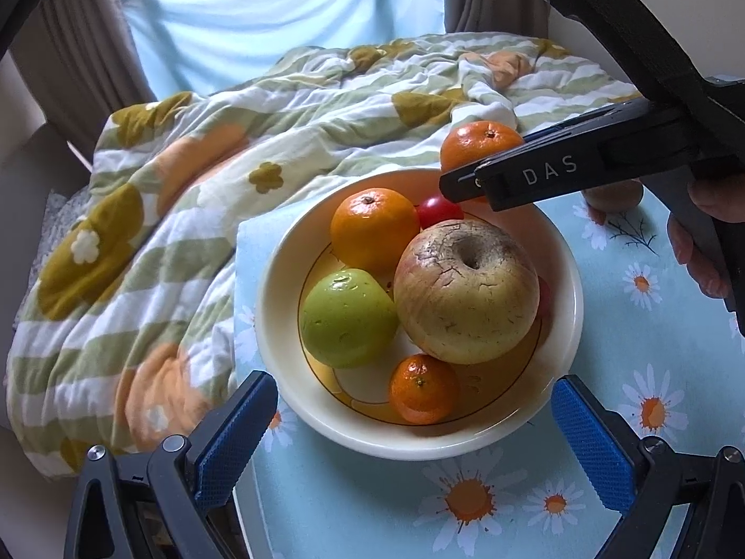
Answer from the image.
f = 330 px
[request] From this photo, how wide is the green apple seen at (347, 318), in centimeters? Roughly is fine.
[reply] The green apple seen at (347, 318): about 5 cm.
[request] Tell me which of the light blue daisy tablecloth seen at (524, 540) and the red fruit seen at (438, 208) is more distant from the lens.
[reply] That's the red fruit.
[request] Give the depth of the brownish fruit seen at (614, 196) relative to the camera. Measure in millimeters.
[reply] It's roughly 233 mm from the lens.
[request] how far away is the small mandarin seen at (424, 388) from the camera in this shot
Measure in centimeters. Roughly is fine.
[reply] The depth is 15 cm.
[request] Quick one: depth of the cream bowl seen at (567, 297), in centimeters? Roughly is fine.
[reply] Estimated at 18 cm.
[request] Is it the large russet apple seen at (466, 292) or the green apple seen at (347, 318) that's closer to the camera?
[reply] The large russet apple is closest.
